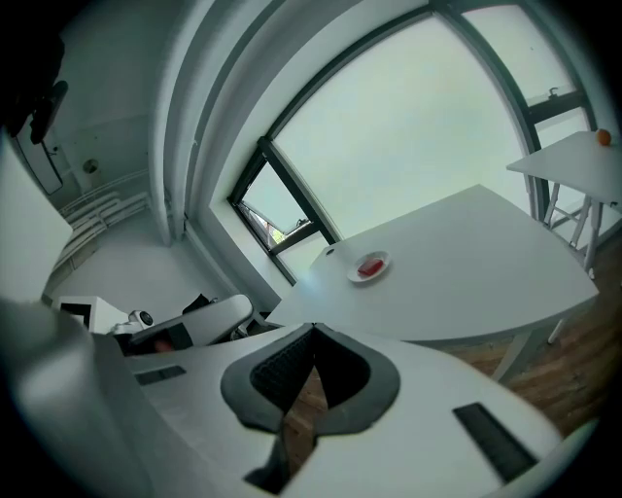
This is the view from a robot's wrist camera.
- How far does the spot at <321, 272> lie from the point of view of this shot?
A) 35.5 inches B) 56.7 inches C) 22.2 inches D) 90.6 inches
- C)
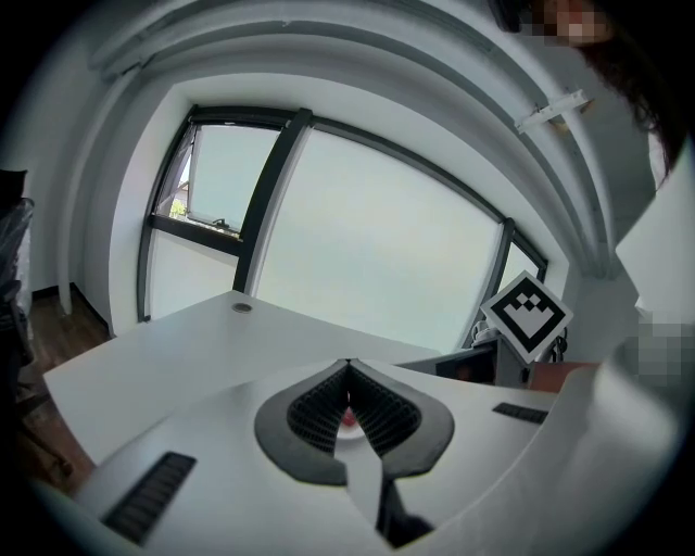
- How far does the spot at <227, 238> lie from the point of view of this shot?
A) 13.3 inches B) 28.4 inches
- B)
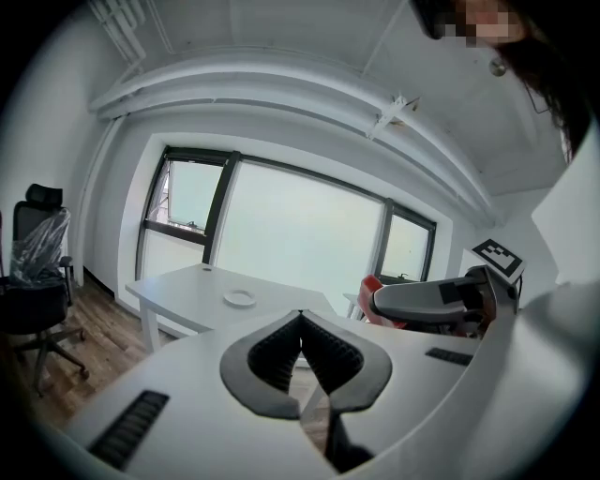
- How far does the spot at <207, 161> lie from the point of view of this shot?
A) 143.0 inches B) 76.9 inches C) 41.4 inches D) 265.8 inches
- C)
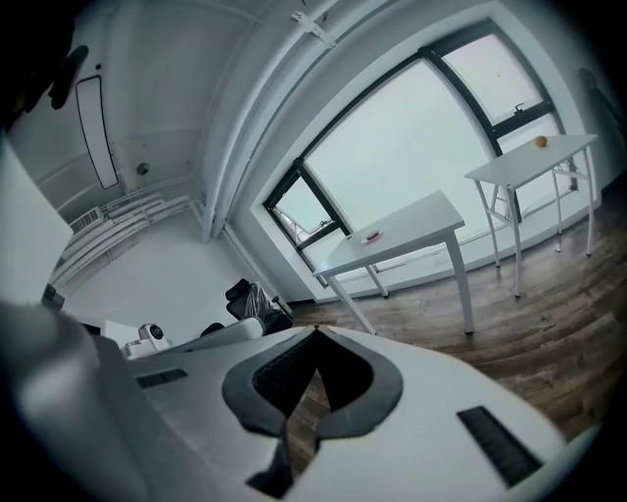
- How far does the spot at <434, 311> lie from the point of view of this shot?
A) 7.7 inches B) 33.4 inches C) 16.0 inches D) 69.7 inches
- B)
